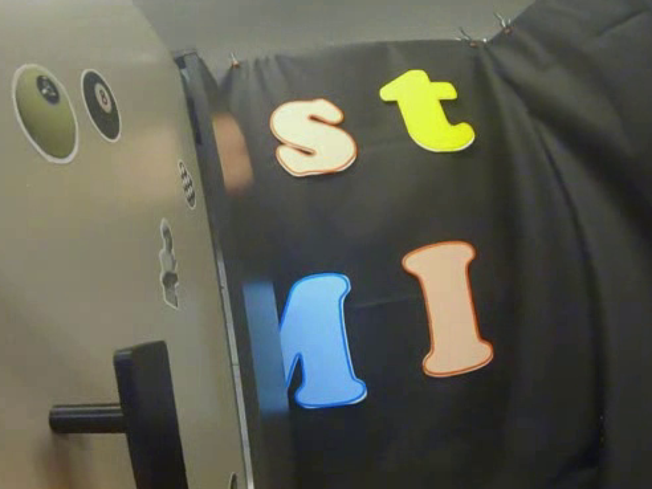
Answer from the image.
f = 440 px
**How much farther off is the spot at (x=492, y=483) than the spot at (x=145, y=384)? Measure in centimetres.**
61.7 cm

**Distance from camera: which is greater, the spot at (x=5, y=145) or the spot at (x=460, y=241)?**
the spot at (x=460, y=241)

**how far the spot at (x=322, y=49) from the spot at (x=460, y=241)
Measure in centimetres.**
60.5 cm

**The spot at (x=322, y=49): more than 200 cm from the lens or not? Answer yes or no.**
no

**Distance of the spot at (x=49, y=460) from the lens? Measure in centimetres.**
8.0 cm

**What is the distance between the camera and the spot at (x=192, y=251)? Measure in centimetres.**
30.1 cm

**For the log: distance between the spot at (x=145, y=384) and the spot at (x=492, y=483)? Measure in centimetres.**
88.8 cm

